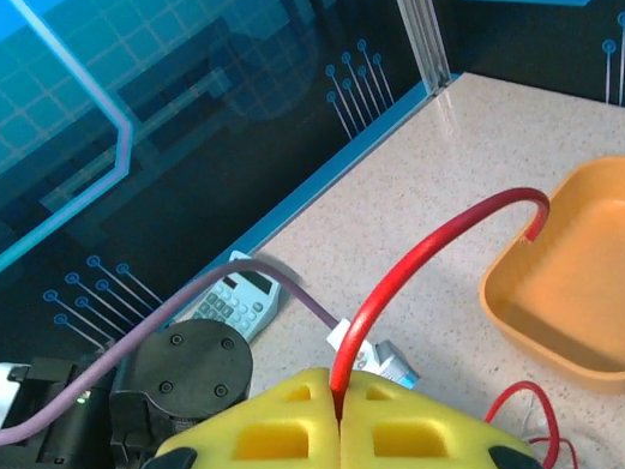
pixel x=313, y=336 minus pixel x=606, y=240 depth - 9.1 cm
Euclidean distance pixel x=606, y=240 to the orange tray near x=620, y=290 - 6.5 cm
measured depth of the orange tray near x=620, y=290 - 45.7 cm
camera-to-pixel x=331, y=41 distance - 74.0 cm
